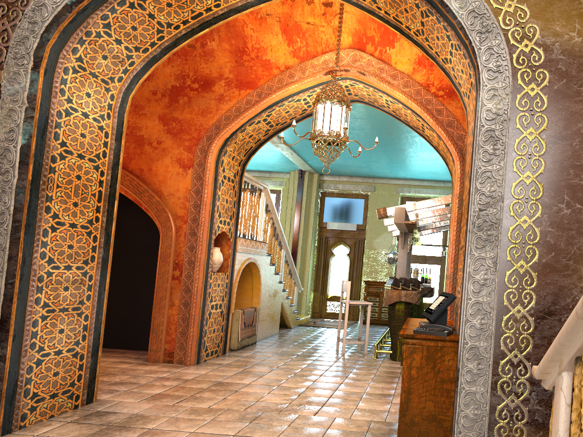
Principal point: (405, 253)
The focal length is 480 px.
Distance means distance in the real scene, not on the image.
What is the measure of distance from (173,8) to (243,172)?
3832 mm

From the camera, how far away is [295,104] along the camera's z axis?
7601 millimetres

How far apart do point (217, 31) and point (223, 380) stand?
491cm

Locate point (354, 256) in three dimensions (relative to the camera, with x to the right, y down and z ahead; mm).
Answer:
(-1678, 114, 15079)

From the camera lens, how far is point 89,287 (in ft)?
15.6

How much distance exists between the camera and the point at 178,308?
7.08 metres

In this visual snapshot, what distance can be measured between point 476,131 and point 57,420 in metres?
4.41

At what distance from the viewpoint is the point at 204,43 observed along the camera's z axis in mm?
7079

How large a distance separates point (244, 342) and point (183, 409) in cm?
396

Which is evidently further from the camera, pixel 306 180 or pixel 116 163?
pixel 306 180

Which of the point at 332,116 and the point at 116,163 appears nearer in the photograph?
the point at 116,163

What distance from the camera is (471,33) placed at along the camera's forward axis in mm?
3734

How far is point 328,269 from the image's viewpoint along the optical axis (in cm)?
1510

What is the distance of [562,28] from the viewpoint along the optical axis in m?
3.80

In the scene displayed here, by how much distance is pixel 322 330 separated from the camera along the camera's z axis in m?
12.1

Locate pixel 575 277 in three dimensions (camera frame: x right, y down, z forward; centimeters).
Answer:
(128, 19, 370)

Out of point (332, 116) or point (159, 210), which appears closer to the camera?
point (332, 116)

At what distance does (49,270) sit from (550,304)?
14.0ft

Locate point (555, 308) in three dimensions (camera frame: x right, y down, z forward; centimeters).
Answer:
(113, 42, 369)

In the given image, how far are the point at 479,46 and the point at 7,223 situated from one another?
3.92 meters

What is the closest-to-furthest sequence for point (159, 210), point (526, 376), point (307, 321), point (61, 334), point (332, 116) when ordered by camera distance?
point (526, 376)
point (61, 334)
point (332, 116)
point (159, 210)
point (307, 321)

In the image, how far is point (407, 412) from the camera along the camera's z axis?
378 cm

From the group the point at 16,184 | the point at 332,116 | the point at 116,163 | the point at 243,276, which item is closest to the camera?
the point at 16,184
